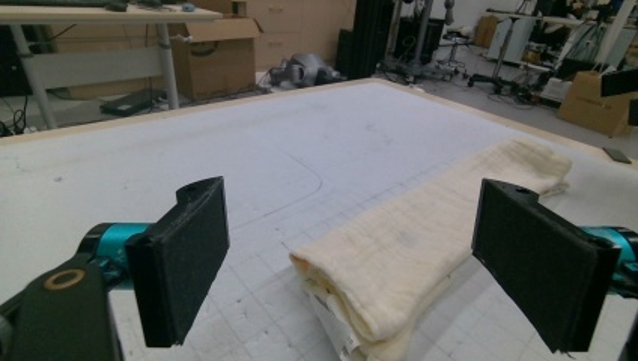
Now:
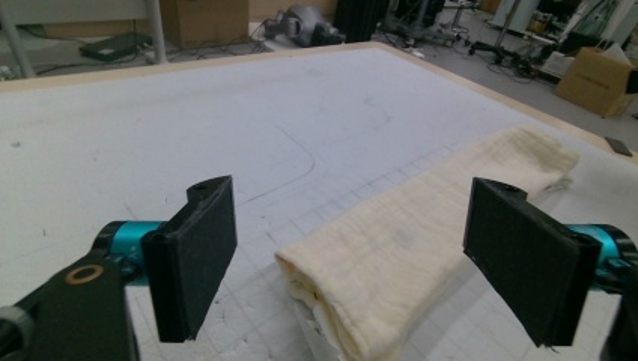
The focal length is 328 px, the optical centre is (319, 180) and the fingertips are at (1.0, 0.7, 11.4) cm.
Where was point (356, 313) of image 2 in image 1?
[365, 298]
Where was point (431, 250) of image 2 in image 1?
[433, 247]
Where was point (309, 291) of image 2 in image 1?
[322, 287]
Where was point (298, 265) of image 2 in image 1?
[311, 260]
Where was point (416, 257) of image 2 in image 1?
[419, 254]
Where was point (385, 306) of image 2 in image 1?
[393, 295]
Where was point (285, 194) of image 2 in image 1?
[296, 209]
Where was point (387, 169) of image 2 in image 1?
[390, 184]
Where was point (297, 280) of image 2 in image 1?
[310, 278]
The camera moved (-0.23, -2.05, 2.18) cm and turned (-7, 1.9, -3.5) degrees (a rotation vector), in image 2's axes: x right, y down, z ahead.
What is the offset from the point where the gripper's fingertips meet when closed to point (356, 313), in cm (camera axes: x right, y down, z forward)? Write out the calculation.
Same point in image 1: (365, 298)
Lens distortion: small
Without the rotation = (365, 298) rotated by (7, -1.9, 3.5) degrees = (347, 256)
Shift in y = 256 − 313 = -57 px
Pixels from centre = 256 − 180 = 76 px
Depth = (focal length × move down − pixels from centre × move ahead) / shift = (328 × (-2.05) − 76 × 2.18) / (-57) = (-672.4 − 165.68) / (-57) = -838.08 / (-57) = 14.7 cm
Right of the camera = (x − centre x) × depth / focal length = (356 − 319) × 14.7 / 328 = 1.7 cm
Down from the camera = (y − centre y) × depth / focal length = (313 − 180) × 14.7 / 328 = 6.0 cm
Offset = (right, down, depth) − fingertips = (1.7, 6.0, 14.7) − (1.0, 0.7, 11.4) = (0.7, 5.3, 3.3) cm
Between the fingers? no
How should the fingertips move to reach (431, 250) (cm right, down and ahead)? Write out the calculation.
Same point in image 1: (433, 247)
Lens distortion: small
Without the rotation = (433, 247) rotated by (7, -1.9, 3.5) degrees = (416, 212)
Shift in y = 212 − 250 = -38 px
Pixels from centre = 212 − 180 = 32 px
Depth = (focal length × move down − pixels from centre × move ahead) / shift = (328 × (-2.05) − 32 × 2.18) / (-38) = (-672.4 − 69.76) / (-38) = -742.16 / (-38) = 19.5 cm
Right of the camera = (x − centre x) × depth / focal length = (431 − 319) × 19.5 / 328 = 6.7 cm
Down from the camera = (y − centre y) × depth / focal length = (250 − 180) × 19.5 / 328 = 4.2 cm
Offset = (right, down, depth) − fingertips = (6.7, 4.2, 19.5) − (1.0, 0.7, 11.4) = (5.7, 3.5, 8.1) cm
Between the fingers? no
